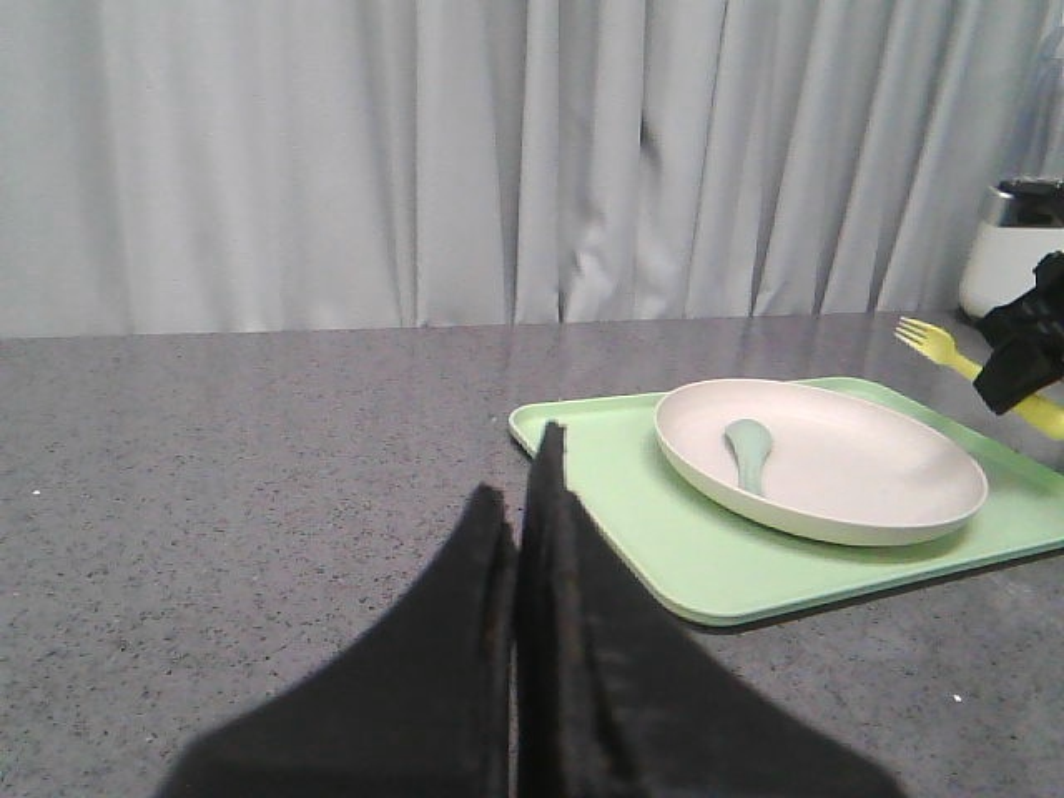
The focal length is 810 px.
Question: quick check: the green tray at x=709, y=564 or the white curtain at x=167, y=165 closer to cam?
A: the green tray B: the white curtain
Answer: A

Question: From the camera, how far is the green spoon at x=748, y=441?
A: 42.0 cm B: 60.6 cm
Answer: B

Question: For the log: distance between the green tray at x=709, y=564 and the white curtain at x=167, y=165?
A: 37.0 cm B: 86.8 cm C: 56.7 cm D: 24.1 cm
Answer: C

